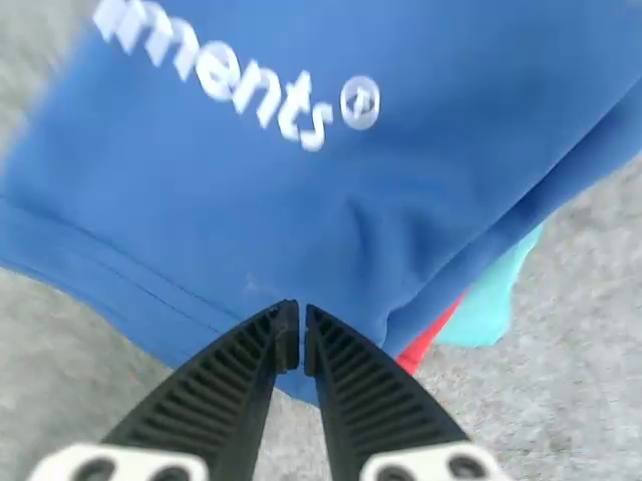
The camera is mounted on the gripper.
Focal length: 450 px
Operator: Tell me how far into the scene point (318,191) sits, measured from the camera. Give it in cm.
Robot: Depth: 14.4 cm.
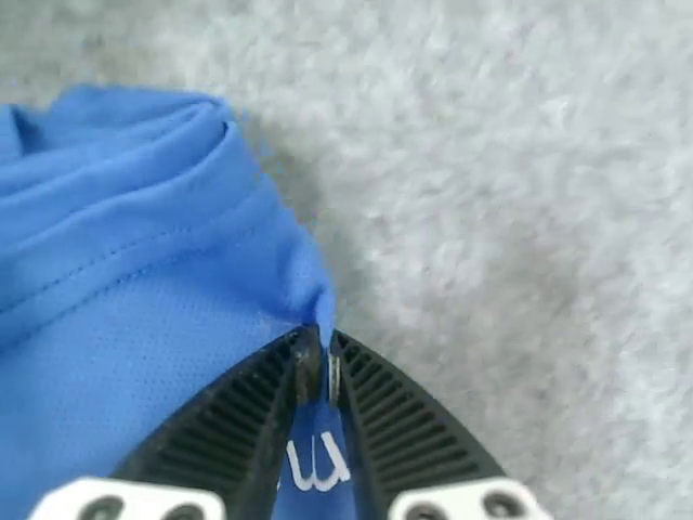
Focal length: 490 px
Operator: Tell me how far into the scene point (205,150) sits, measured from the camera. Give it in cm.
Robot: Depth: 11.9 cm.
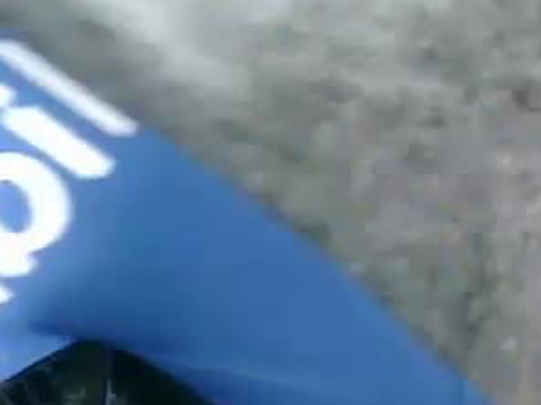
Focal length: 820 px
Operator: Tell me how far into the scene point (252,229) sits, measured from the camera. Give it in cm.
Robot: Depth: 11.8 cm.
